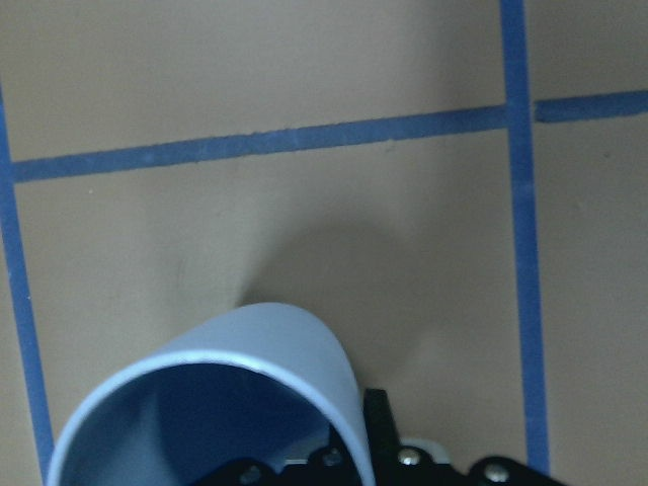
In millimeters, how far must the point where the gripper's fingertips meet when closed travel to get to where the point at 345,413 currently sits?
28

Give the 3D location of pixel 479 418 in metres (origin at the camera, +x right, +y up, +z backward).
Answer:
(0.069, -0.080, -0.213)

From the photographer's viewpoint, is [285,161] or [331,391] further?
[285,161]

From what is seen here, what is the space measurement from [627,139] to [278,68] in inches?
5.97

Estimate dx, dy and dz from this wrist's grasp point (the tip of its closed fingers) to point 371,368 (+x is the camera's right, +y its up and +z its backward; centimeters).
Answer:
(0.8, 0.1, -5.4)

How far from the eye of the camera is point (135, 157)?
213mm

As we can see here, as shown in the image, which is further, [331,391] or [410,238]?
[410,238]

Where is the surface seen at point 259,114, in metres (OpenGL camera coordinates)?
(-0.030, 0.056, -0.208)

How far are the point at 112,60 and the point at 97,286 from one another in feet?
0.34

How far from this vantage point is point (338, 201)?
0.21 m

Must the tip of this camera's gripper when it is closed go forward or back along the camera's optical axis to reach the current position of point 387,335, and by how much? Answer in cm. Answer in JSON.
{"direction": "forward", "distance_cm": 5.2}

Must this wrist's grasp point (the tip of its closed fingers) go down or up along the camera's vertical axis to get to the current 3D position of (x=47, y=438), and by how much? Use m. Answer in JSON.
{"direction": "down", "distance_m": 0.039}

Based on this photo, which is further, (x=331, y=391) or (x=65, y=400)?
(x=65, y=400)

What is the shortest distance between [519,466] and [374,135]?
140mm

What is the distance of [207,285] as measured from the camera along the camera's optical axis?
0.22 m

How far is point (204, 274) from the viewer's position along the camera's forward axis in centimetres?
21.6

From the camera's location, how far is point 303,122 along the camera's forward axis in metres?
0.21

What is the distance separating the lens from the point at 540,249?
204 mm

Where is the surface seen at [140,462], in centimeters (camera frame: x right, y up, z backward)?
(-6.0, -7.0, -15.0)

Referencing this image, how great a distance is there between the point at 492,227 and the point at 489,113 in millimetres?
49

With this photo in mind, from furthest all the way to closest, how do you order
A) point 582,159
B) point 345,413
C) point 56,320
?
point 56,320 → point 582,159 → point 345,413

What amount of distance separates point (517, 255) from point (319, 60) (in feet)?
0.40

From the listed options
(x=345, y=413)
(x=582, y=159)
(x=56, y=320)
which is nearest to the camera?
(x=345, y=413)

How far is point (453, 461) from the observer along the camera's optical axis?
215 mm

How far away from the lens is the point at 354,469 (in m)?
0.11

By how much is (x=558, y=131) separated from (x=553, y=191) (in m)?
0.03

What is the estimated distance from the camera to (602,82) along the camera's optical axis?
0.20 metres
